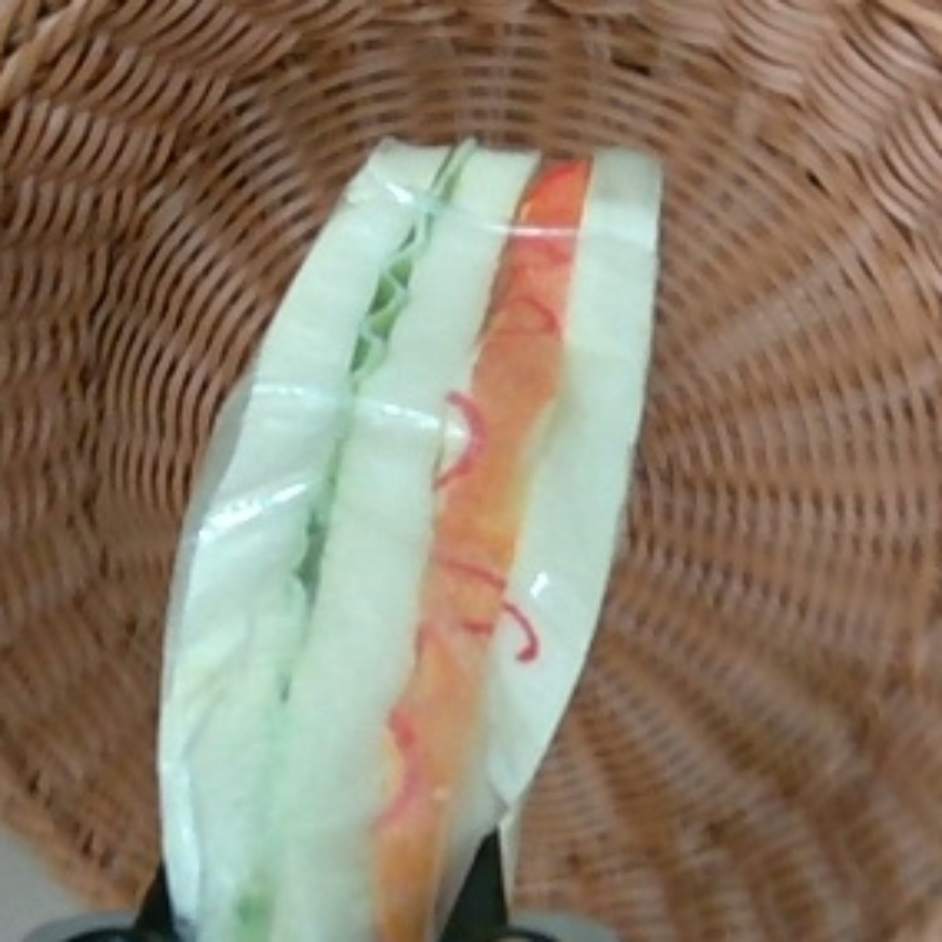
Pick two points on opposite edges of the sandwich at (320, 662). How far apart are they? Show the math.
Physical size ≈ 4.6 cm
Opposite edges: (167, 624), (559, 722)
Size in pixels = √((559 - 167)² + (722 - 624)²) = 404 px
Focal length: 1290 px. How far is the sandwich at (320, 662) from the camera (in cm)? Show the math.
Depth = focal length · physical size / size in pixels = 1290 · 4.6 / 404 = 14.7 cm
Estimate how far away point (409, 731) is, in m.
0.14
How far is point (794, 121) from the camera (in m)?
0.28
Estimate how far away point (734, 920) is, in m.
0.32
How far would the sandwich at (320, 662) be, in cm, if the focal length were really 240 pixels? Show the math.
Depth = focal length · physical size / size in pixels = 240 · 4.6 / 404 = 2.7 cm
